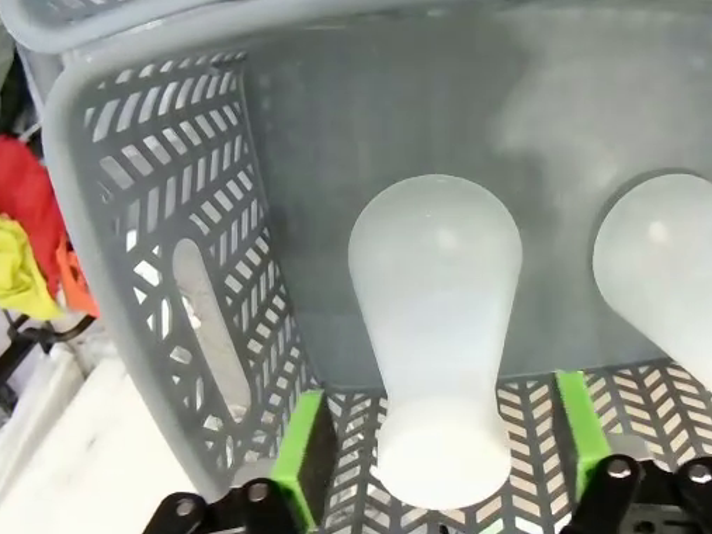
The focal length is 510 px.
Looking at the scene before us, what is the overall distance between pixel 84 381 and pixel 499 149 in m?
1.626

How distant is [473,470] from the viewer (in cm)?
13.0

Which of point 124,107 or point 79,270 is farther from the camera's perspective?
point 79,270

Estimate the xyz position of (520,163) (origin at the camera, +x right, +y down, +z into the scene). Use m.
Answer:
(0.076, -0.048, 0.226)

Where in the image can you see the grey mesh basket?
[153, 198]

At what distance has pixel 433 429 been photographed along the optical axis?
0.428ft

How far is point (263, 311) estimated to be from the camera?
0.796ft

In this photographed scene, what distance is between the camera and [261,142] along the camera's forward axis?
0.239m

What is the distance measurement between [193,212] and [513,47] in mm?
151

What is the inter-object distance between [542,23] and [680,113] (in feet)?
0.264

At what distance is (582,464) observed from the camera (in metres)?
0.096

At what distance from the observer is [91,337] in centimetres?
147.1

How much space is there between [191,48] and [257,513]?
0.340ft

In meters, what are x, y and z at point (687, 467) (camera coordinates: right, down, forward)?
(0.068, 0.042, 0.084)

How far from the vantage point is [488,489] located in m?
0.133

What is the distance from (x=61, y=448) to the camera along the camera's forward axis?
117.7 cm

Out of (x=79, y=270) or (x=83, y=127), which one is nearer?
(x=83, y=127)
